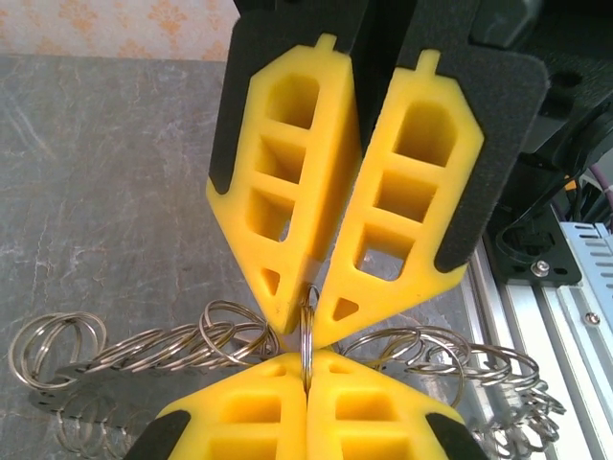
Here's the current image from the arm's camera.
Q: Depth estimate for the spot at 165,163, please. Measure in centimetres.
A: 41.1 centimetres
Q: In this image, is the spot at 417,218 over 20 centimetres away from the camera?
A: no
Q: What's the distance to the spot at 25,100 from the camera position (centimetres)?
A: 48.7 centimetres
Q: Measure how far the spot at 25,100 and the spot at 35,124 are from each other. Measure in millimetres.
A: 63 millimetres
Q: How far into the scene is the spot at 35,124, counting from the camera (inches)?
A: 17.9 inches
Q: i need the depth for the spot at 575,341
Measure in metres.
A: 0.285 metres
